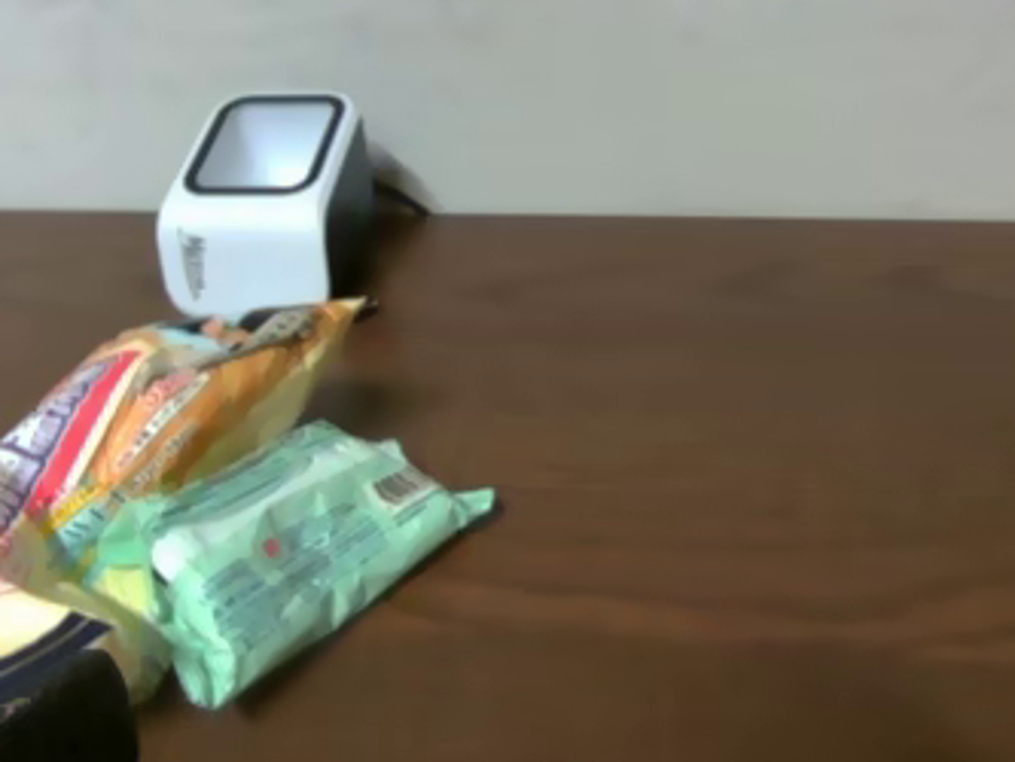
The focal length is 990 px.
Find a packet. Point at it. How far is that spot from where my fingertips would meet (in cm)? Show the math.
Where the fingertips would meet: pixel (610, 734), depth: about 9.5 cm
Packet: pixel (278, 544), depth: about 31.2 cm
Forward = object depth - fingertip depth = 31.2 - 9.5 = 21.7 cm
Right of the fingertips: about -10.5 cm
Down from the fingertips: about 2.0 cm
Distance = sqrt(forward^2 + right^2 + down^2) = sqrt(21.7^2 + (-10.5)^2 + 2.0^2) = 24.2 cm
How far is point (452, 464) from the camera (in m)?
0.401
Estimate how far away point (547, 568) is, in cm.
34.8
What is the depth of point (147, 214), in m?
0.641
